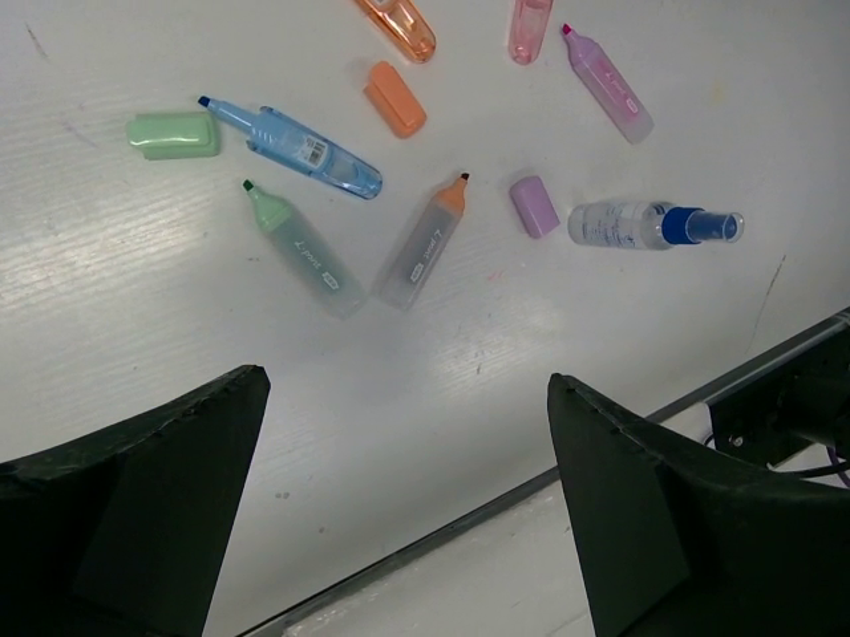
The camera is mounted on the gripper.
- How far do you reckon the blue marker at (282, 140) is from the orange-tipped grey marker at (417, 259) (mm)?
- 111 millimetres.
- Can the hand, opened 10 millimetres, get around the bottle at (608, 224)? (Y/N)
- N.
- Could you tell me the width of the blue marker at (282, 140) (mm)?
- 25 millimetres.
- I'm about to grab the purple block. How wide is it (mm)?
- 24 millimetres.
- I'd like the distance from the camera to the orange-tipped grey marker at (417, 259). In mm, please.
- 347 millimetres.
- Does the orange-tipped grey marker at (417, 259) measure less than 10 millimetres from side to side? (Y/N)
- N.
